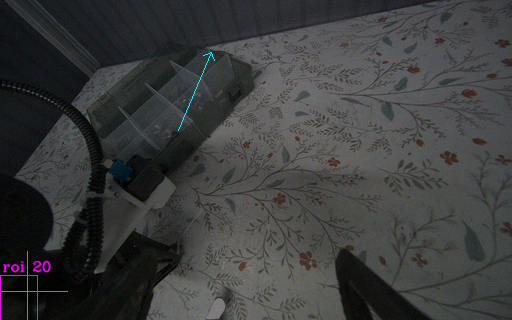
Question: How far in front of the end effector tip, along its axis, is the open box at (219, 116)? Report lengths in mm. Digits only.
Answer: 269

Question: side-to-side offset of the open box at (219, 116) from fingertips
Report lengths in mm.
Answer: 48 left

